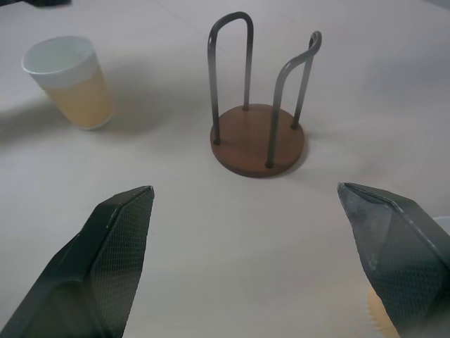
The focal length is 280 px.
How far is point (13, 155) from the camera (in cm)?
32.4
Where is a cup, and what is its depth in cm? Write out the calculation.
Pixel: (58, 60)
Endpoints: (52, 99), (97, 59)
Span in pixels = sqrt((97 - 52)**2 + (99 - 59)**2) = 60 px
True span ~ 6.6 cm
Depth = focal length * true span / span in pixels = 280 * 6.6 / 60 = 30.8 cm
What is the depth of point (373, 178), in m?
0.289
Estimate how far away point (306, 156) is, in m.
0.308
